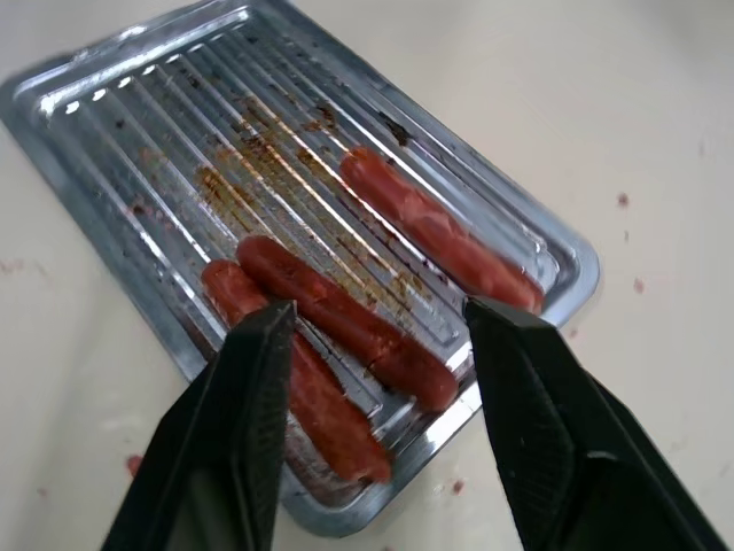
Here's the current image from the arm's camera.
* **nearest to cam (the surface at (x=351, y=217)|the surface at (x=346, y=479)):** the surface at (x=346, y=479)
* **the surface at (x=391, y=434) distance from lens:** 153 millimetres
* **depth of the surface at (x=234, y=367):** 69 millimetres
